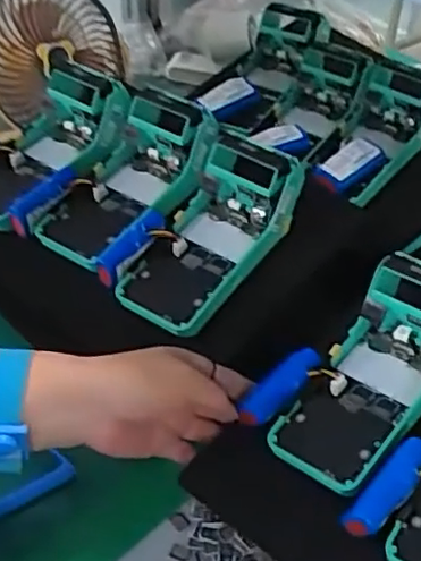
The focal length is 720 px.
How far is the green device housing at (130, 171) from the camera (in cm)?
60.1
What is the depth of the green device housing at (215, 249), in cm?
57.0
